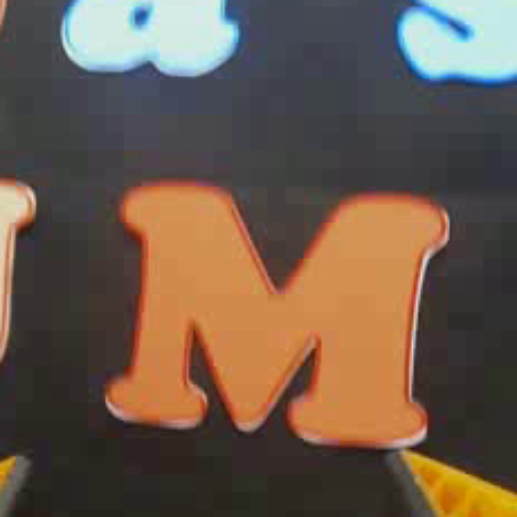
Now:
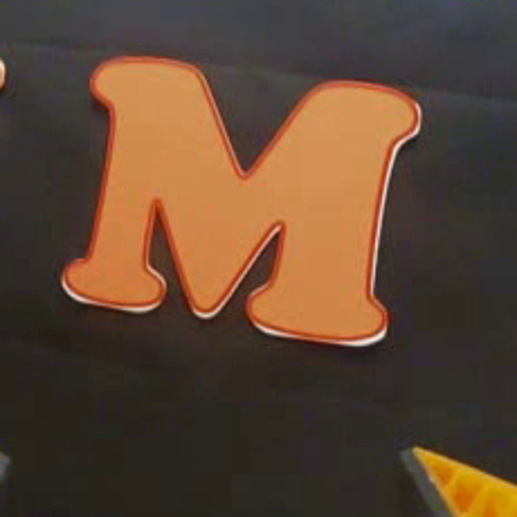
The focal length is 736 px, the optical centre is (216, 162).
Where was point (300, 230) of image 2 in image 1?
[335, 342]
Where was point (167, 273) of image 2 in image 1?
[208, 389]
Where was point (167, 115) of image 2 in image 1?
[198, 239]
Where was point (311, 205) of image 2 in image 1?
[345, 318]
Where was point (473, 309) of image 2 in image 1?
[510, 401]
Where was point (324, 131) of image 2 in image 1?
[354, 246]
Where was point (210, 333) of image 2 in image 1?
[253, 444]
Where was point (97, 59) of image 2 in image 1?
[126, 186]
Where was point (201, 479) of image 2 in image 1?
out of view
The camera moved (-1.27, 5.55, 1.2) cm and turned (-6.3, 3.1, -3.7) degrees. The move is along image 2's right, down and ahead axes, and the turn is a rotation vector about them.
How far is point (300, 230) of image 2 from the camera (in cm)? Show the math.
In image 1: (335, 342)
Lens distortion: too large to triangulate
Estimated depth: about 77.5 cm
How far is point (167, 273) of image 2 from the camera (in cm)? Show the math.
In image 1: (208, 389)
Lens distortion: too large to triangulate
Estimated depth: about 79.7 cm
